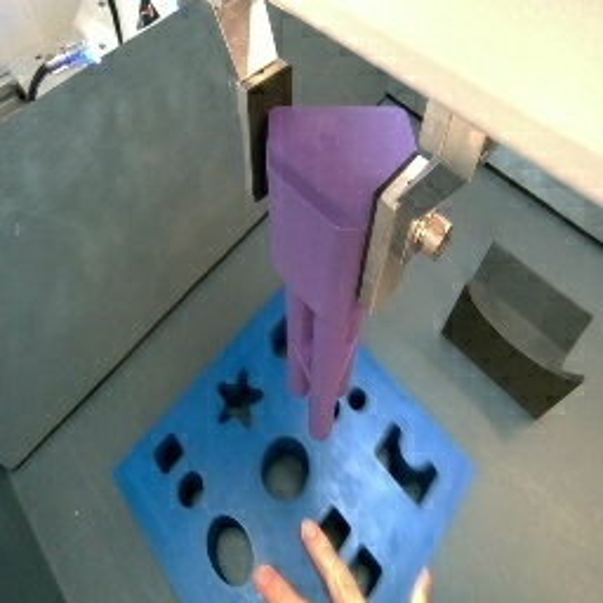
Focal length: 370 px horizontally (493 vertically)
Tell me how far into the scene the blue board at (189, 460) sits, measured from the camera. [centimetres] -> 33 cm.
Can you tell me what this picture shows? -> A gripper holds a purple pronged piece above a blue board with variously shaped holes, while a person's fingers touch the board and a dark curved block lies nearby on a grey surface.
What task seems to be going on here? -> Inserting a shaped peg into a board
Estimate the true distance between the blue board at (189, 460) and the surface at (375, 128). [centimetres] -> 27 cm.
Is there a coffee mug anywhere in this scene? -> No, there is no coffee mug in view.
